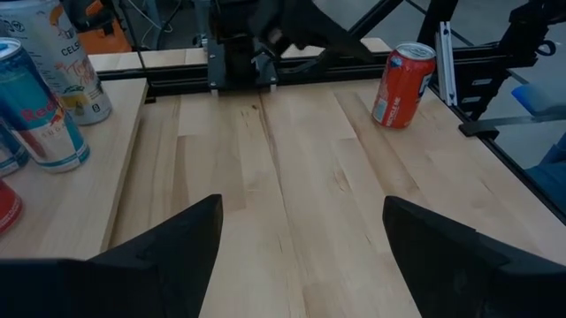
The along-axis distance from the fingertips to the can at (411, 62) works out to 0.313 metres.
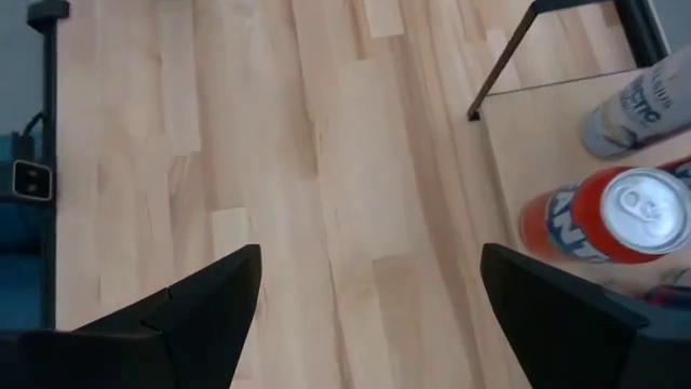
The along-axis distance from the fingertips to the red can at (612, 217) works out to 0.103 metres.
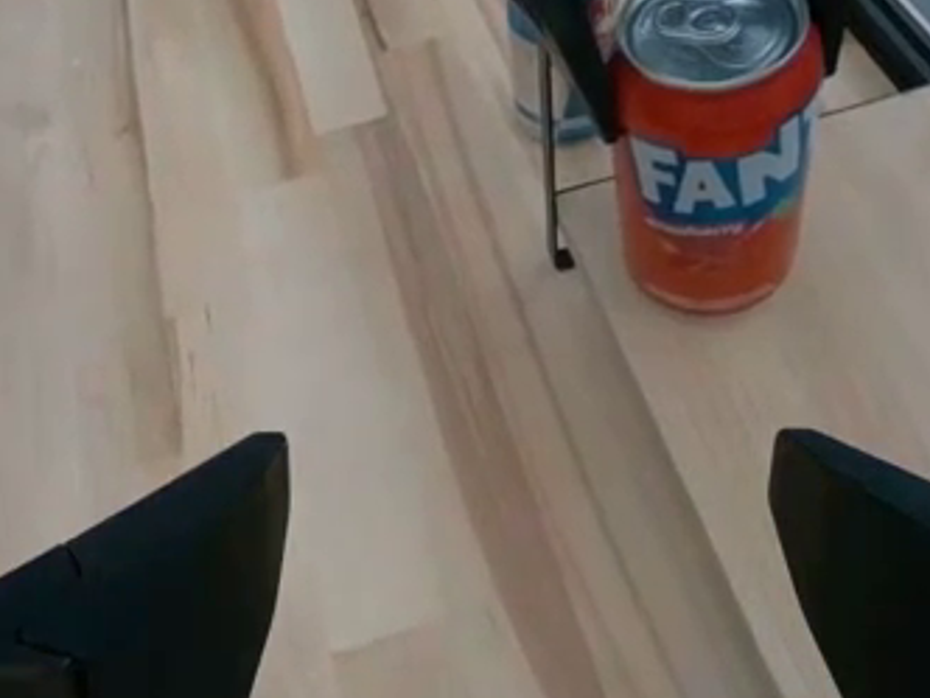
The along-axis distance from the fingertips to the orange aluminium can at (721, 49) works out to 0.173 metres.
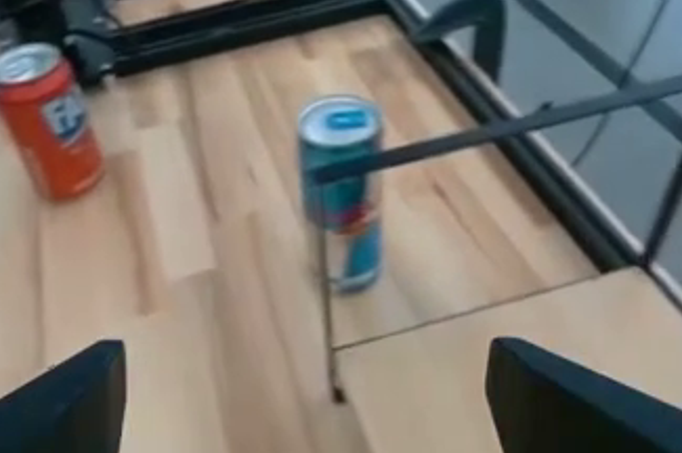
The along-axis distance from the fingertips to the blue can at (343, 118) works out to 0.315 metres.
